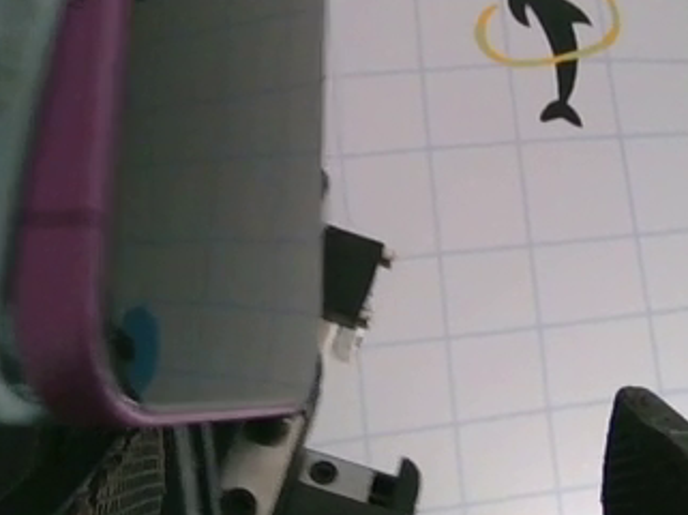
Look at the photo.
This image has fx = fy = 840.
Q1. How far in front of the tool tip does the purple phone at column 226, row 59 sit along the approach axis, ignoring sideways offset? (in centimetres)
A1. 0.6 cm.

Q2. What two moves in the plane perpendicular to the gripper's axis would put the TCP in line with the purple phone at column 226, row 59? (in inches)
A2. 0.6 in to the left, 1.7 in up.

